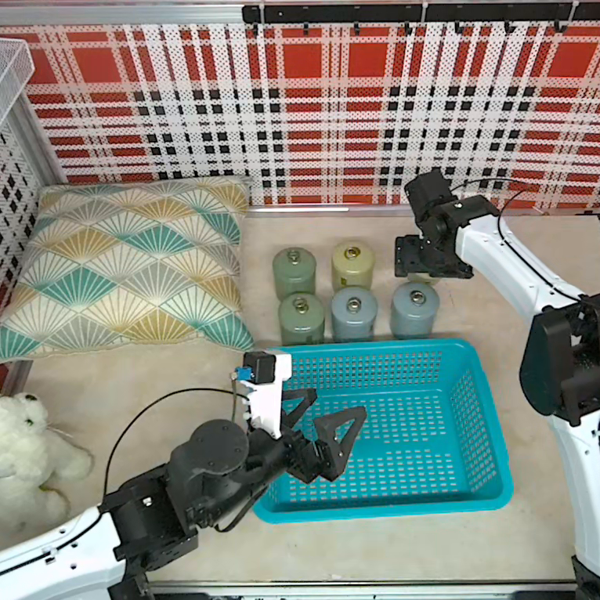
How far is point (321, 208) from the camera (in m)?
1.295
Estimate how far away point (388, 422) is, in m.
0.936
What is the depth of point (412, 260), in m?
0.946
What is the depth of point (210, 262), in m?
0.980
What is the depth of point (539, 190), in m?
1.250
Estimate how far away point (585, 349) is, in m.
0.649
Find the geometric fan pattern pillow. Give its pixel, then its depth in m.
(146, 263), 0.936 m
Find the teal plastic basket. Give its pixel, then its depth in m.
(427, 441), 0.912 m
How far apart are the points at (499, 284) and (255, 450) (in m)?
0.346
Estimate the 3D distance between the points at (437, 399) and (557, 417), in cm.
33.3
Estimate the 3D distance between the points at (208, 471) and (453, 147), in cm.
87.8
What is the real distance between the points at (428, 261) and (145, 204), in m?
0.514
